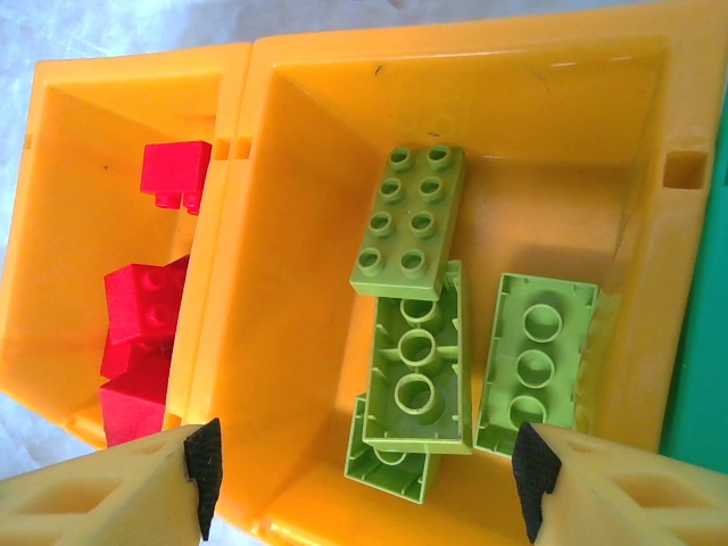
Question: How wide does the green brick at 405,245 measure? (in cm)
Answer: 3.1 centimetres

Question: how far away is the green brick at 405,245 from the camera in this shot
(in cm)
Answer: 16.3 centimetres

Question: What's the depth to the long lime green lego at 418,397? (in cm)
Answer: 15.4 centimetres

